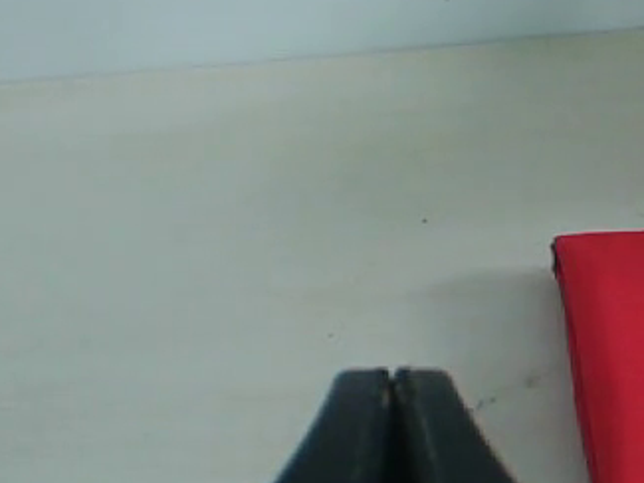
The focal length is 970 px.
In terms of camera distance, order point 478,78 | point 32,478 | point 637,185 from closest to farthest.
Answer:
point 32,478
point 637,185
point 478,78

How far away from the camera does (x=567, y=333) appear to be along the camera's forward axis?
39.0 cm

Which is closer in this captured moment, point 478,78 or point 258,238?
point 258,238

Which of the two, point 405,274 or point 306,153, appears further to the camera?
point 306,153

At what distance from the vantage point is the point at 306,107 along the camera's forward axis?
0.630m

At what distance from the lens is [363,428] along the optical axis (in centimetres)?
10.0

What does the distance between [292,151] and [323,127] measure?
0.106ft

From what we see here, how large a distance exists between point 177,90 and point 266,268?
23.7 cm

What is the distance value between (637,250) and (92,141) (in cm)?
36.4

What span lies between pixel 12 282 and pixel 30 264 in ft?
0.050

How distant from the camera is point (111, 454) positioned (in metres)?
0.401

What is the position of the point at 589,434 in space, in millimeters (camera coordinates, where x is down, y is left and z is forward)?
(68, -94, 342)

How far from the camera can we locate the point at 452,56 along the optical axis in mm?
662

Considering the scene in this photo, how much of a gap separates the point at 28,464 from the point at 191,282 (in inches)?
4.73

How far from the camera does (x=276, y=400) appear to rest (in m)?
0.409

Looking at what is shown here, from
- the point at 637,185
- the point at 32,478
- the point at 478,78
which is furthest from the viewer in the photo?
the point at 478,78

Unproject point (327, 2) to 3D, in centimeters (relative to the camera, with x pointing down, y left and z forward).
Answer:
(-16.5, -0.4, 66.6)

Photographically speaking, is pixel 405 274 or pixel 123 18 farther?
pixel 123 18

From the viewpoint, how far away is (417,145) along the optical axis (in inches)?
22.32

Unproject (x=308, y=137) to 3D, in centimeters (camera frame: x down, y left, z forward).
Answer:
(-6.4, 0.8, 59.4)

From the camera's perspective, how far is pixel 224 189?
21.99 inches

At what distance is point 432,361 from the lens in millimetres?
413

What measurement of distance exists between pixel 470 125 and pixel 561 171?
7.8cm
